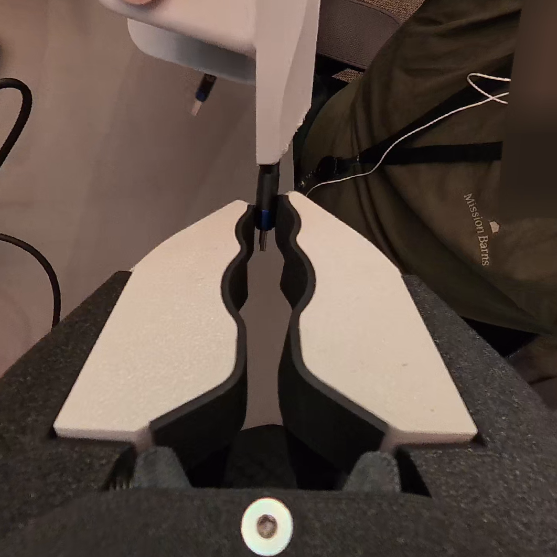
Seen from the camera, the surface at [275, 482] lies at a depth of 44 centimetres.
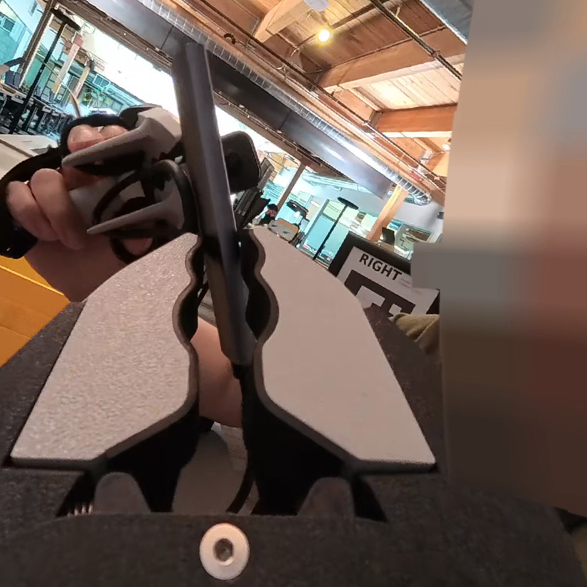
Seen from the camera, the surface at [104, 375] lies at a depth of 7 centimetres.
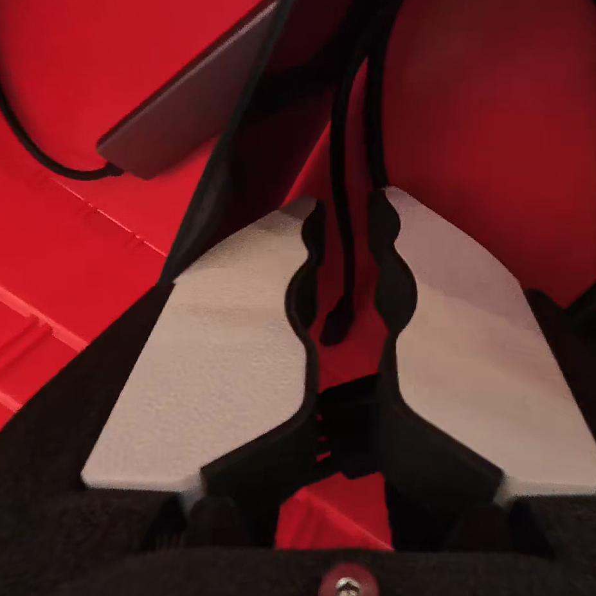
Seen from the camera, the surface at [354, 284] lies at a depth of 17 centimetres.
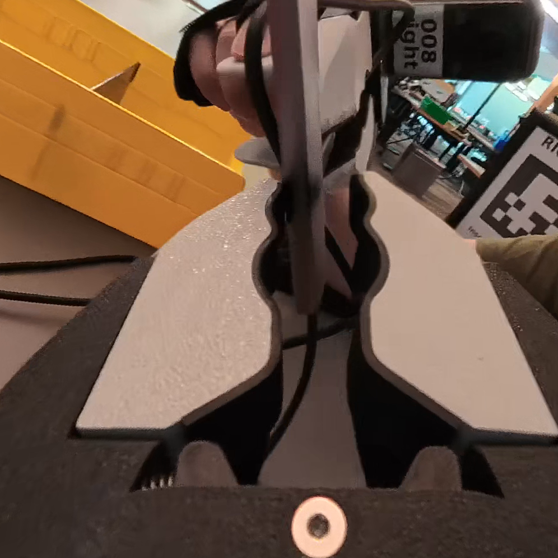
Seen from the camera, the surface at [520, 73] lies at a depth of 22 centimetres.
